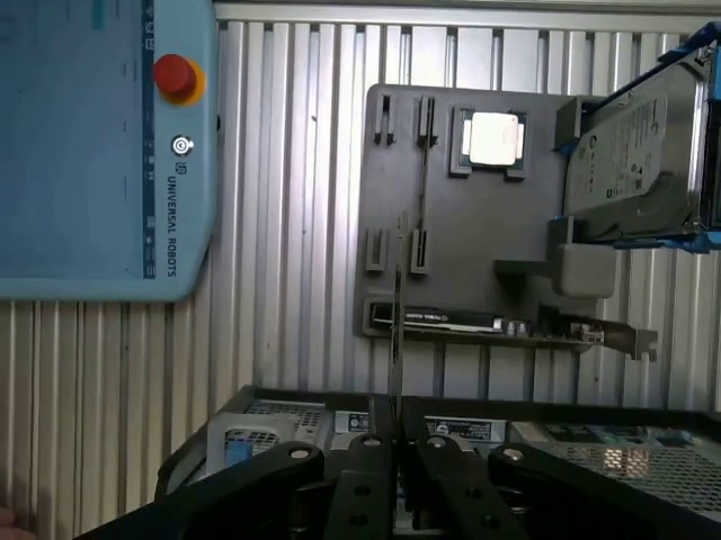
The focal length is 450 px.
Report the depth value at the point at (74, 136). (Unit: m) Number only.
0.355
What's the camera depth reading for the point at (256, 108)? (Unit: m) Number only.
0.387
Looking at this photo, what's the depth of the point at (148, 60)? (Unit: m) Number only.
0.347
